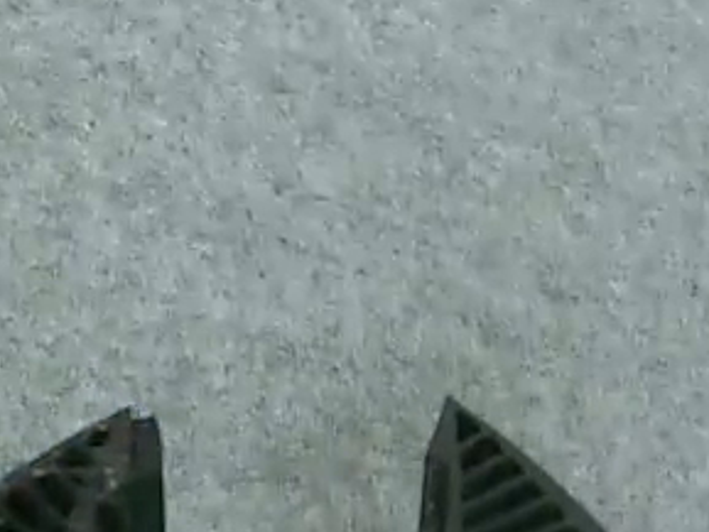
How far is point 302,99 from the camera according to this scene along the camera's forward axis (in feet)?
1.073

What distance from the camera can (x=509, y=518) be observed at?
0.112 meters

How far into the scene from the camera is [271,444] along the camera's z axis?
0.283 metres

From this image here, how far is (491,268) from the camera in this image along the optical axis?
13.03 inches

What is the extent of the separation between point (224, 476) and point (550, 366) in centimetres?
10.4

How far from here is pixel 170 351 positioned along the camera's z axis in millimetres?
281

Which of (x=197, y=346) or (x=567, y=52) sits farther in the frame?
(x=567, y=52)

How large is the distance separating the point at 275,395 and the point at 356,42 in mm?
118

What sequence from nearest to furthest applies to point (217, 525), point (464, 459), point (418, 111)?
point (464, 459) < point (217, 525) < point (418, 111)

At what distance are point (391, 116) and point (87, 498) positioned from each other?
237 mm

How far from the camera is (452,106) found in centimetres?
34.8

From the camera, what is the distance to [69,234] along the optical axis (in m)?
0.281

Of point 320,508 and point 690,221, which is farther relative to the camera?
point 690,221

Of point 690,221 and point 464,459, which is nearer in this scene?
point 464,459

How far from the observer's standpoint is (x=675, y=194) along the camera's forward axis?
370 millimetres

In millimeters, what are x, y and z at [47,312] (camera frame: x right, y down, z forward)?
(-76, 12, 271)

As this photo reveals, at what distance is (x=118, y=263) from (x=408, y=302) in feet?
0.271

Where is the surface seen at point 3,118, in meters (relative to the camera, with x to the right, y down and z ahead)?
(-0.092, -0.039, 0.286)

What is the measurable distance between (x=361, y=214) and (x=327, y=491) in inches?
3.18

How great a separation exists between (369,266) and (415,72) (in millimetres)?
70

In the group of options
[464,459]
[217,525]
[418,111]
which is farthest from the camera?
[418,111]

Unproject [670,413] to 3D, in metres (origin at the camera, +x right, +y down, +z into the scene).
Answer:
(0.090, 0.042, 0.337)

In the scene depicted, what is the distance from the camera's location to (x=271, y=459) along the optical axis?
0.923ft
